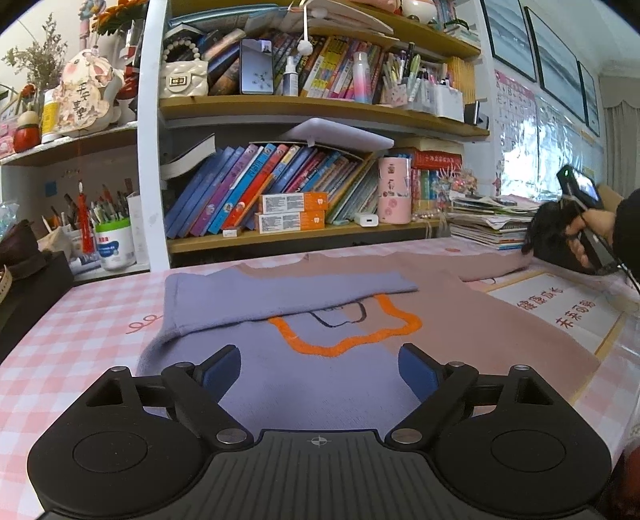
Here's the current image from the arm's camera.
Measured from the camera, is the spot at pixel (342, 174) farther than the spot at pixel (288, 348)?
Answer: yes
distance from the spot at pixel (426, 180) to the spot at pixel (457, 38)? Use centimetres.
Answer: ~48.9 centimetres
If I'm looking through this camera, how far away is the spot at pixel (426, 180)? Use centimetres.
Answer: ~80.3 centimetres
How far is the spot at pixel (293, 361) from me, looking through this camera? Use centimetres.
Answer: ~23.3 centimetres
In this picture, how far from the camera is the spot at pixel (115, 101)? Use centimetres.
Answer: ~41.1 centimetres
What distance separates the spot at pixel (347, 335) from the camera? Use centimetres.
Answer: ~27.1 centimetres
